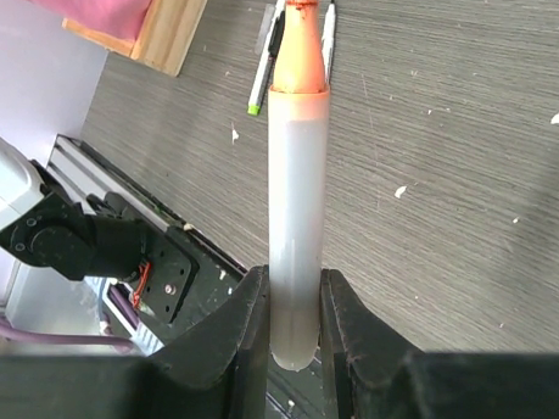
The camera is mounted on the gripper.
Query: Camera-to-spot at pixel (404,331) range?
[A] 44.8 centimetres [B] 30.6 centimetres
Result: B
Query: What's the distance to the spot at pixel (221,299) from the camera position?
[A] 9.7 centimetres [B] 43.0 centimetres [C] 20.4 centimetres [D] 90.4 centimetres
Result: B
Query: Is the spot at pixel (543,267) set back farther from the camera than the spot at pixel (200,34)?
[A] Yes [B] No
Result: B
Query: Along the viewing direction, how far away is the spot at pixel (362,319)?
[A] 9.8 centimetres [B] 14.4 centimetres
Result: A
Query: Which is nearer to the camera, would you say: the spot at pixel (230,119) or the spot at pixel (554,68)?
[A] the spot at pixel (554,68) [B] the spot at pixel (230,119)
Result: A
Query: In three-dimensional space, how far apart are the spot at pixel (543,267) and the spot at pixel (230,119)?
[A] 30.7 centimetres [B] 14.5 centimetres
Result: A
